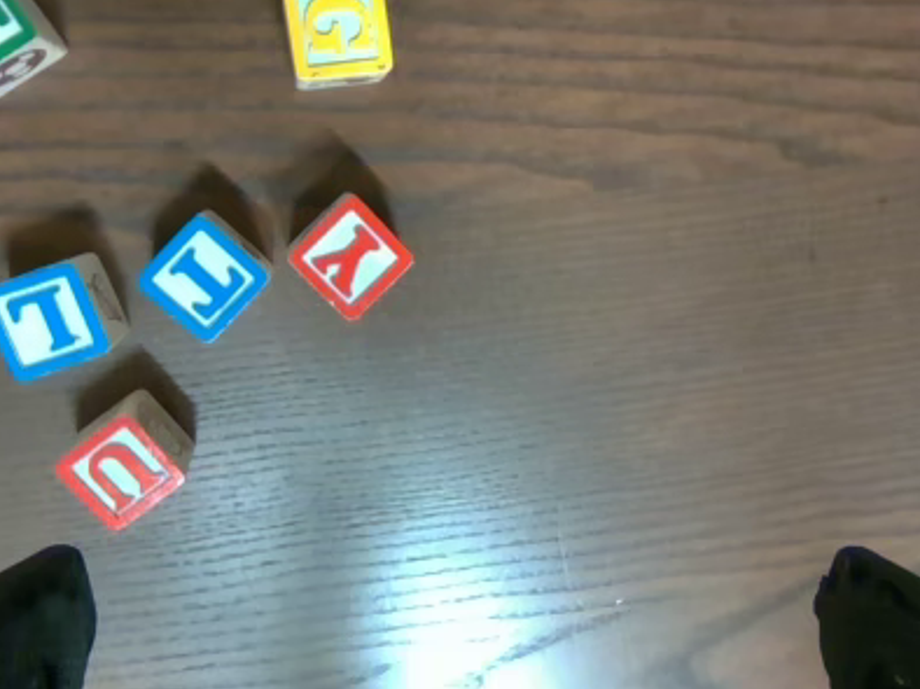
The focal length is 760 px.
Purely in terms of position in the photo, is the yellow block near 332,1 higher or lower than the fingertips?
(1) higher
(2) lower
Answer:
1
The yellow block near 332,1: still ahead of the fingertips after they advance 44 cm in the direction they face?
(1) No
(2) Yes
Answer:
1
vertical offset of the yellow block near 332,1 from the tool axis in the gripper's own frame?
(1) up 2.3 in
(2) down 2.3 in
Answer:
1
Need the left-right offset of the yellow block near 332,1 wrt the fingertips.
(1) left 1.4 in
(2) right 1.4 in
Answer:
1
